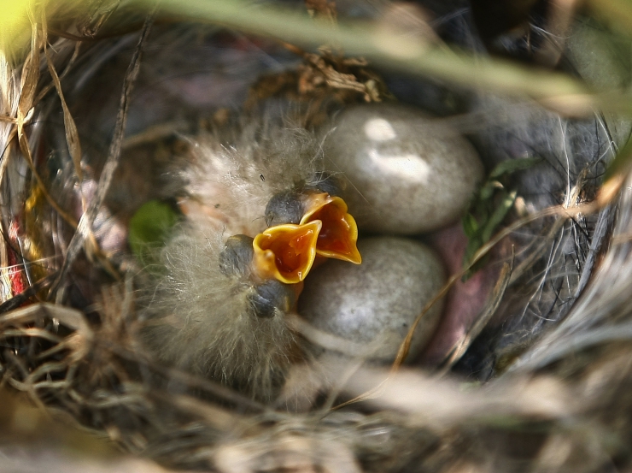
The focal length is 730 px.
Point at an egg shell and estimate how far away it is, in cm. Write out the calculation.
Position in the image: (402, 168)
Edges: (329, 134), (469, 199)
Span in the image = √((469 − 329)² + (199 − 134)²) = 154 px
True span ≈ 2.0 cm
Distance = focal length × true span / span in the image = 730 × 2.0 / 154 = 9.5 cm
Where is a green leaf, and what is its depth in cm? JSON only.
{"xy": [498, 215], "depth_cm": 9.8}
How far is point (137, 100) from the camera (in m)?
0.104
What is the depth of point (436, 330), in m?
0.097
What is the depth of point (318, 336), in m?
0.092
